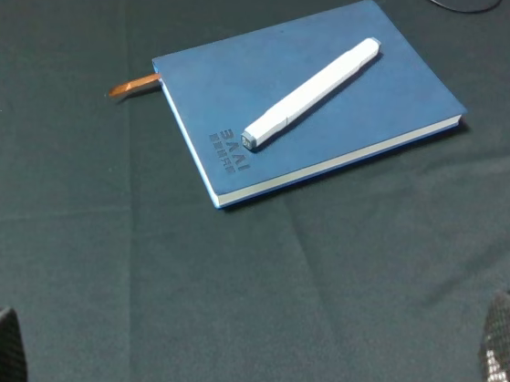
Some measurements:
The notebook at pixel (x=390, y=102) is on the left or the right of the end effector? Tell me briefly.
To reach the notebook at pixel (x=390, y=102), the hand has to go right.
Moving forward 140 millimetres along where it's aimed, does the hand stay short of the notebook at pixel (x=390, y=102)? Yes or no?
Yes
